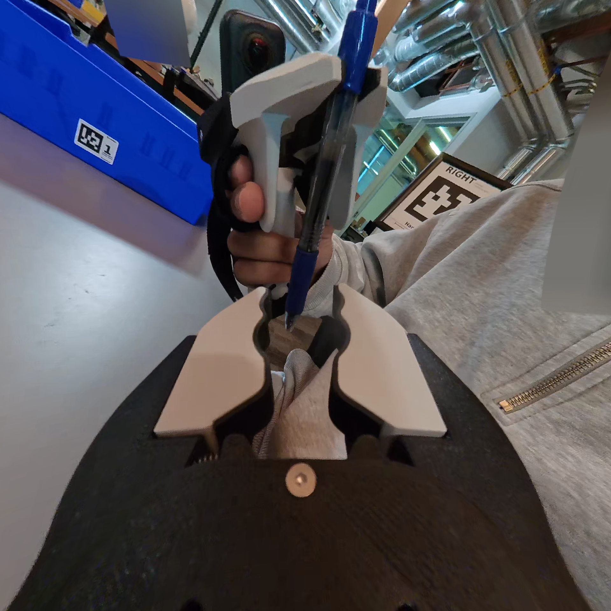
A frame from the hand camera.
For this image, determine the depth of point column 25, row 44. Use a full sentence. Measured from the camera, point column 25, row 44 is 25.1cm away.
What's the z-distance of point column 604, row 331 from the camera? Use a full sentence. Point column 604, row 331 is at a depth of 16.5cm.
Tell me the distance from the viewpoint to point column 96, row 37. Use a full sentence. From the viewpoint of this photo, point column 96, row 37 is 217.6cm away.
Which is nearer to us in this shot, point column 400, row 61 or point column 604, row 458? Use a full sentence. Between point column 400, row 61 and point column 604, row 458, the one closer to the camera is point column 604, row 458.
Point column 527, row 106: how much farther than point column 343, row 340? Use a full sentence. Along the viewing axis, point column 527, row 106 lies beyond point column 343, row 340 by 212.9cm.
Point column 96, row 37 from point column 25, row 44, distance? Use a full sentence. Measured in 3D, the distance from point column 96, row 37 to point column 25, row 44 is 316.7cm.
